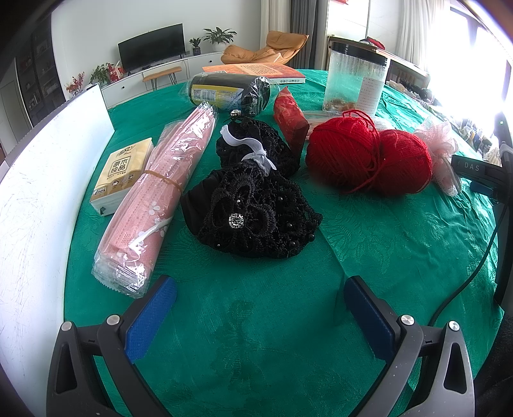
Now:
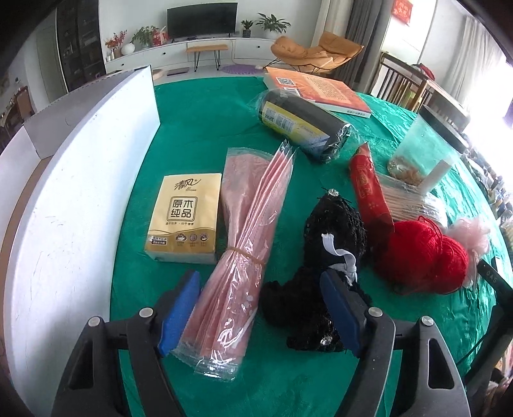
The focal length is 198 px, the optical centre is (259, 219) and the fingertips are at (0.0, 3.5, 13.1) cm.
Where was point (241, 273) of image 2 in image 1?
[149, 187]
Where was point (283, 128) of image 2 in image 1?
[208, 99]
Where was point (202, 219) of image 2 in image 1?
[132, 166]
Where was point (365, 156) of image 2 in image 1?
[285, 96]
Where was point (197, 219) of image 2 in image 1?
[128, 168]
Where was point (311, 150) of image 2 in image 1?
[233, 107]
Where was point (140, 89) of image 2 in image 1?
[92, 102]
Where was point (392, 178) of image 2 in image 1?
[325, 113]
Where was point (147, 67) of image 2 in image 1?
[96, 86]
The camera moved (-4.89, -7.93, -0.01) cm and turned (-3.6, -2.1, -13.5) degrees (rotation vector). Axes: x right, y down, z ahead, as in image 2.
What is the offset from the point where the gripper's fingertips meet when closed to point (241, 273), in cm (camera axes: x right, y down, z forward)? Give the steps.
Match in image 1: (149, 187)
Lens distortion: noticeable, but triangulation still works here
With the camera's turn undone = (149, 187) rotated by (3.6, 2.1, 13.5) degrees = (168, 151)
Shift in y = 151 - 273 = -122 px
Pixels from centre = 151 - 219 = -68 px
Depth = (focal length * move down - pixels from centre * move ahead) / shift = (198 * (-7.93) - (-68) * (-0.01)) / (-122) = (-1570.14 - 0.68) / (-122) = -1570.82 / (-122) = 12.9 cm
Right of the camera = (x - centre x) * depth / focal length = (241 - 259) * 12.9 / 198 = -1.2 cm
Down from the camera = (y - centre y) * depth / focal length = (273 - 219) * 12.9 / 198 = 3.5 cm
Offset = (right, down, depth) - fingertips = (-1.2, 3.5, 12.9) - (0.0, 3.5, 13.1) = (-1.2, 0.0, -0.2) cm
Would the fingertips close on that exact spot? yes
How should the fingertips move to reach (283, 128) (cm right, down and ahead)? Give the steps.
Match in image 1: (208, 99)
Lens distortion: too large to triangulate
Estimated depth: about 22.4 cm
Right of the camera: about 3.0 cm
Down from the camera: about -11.2 cm
Offset = (right, down, depth) - fingertips = (3.0, -11.2, 22.4) - (0.0, 3.5, 13.1) = (3.0, -14.7, 9.3) cm
Would the fingertips close on that exact spot? no
